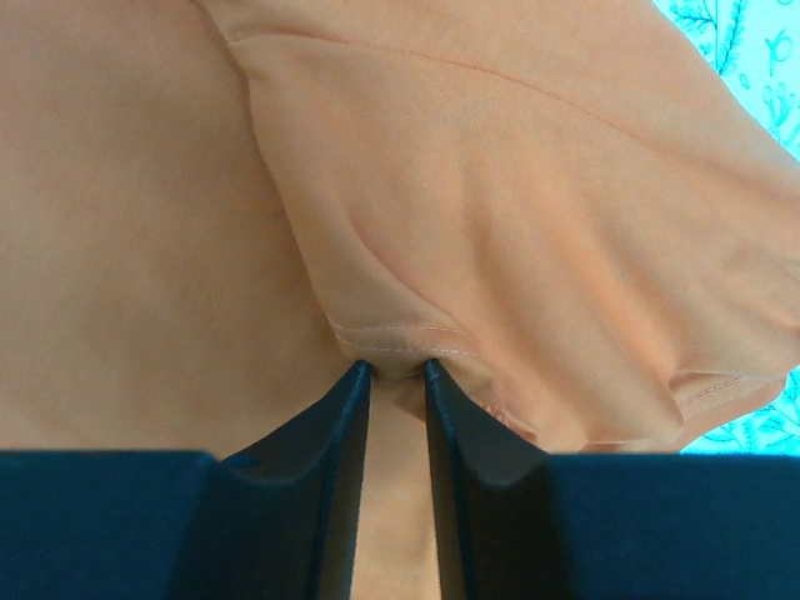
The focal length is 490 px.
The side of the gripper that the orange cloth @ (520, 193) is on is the right.
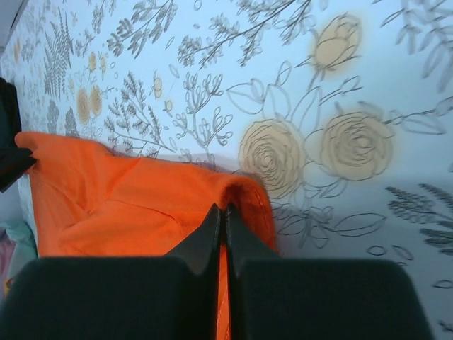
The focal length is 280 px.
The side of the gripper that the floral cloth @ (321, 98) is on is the right.
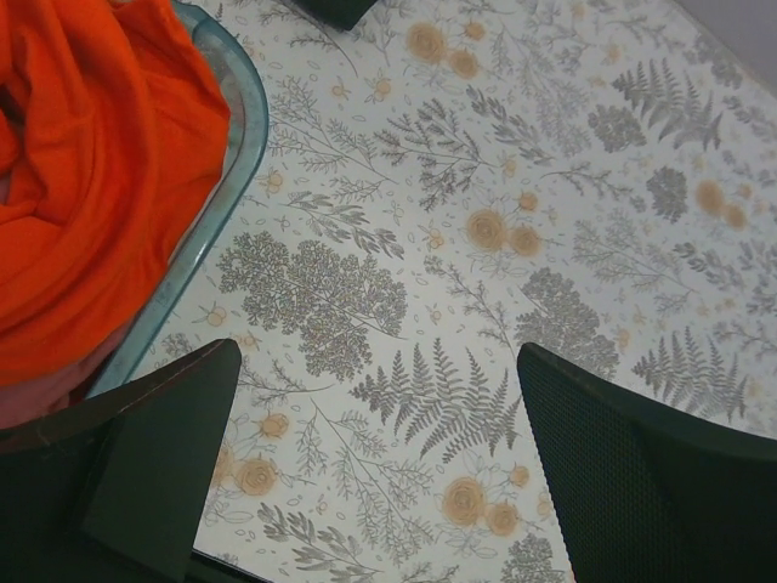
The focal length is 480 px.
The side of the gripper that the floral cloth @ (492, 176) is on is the right.
